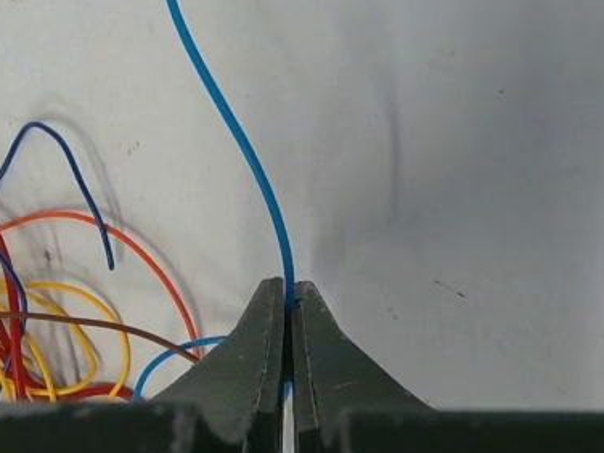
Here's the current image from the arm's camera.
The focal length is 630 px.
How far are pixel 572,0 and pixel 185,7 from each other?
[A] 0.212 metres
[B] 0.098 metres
B
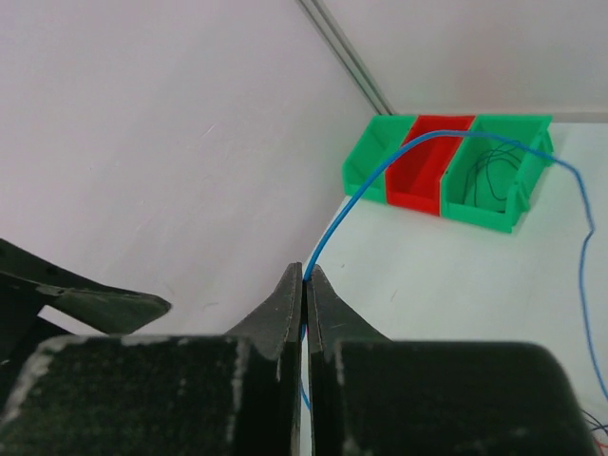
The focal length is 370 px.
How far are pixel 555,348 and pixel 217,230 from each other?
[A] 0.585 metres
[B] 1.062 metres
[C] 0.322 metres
A
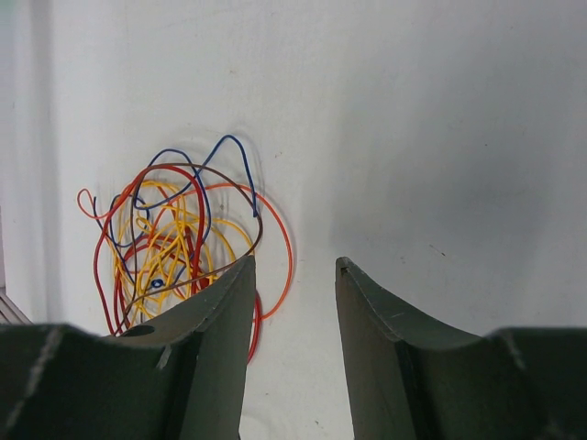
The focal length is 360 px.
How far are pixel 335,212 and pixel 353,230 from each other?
0.014 metres.
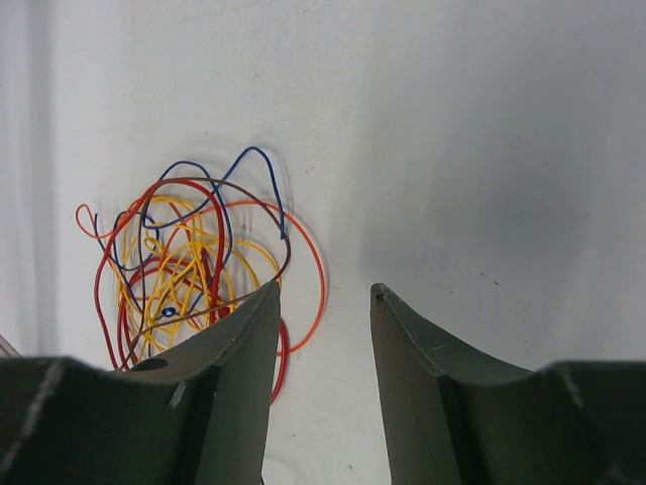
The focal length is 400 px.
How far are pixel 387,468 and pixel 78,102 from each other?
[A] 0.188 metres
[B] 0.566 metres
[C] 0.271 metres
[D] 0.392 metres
D
